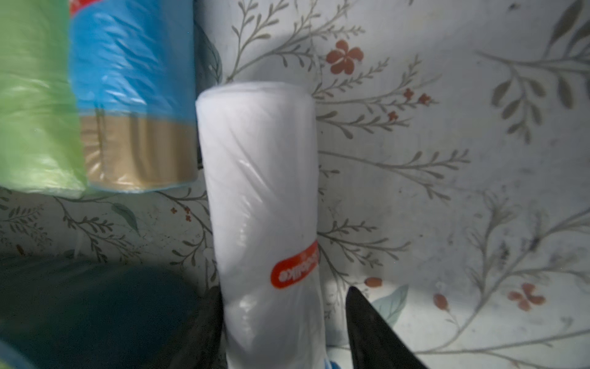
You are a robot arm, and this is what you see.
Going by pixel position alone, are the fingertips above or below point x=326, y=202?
The fingertips appear below point x=326, y=202 in the shot.
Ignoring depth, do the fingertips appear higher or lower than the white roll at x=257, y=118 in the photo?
The fingertips are lower in the photo.
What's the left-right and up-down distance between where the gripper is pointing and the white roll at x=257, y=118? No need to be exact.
Left 1 centimeter / up 8 centimeters.
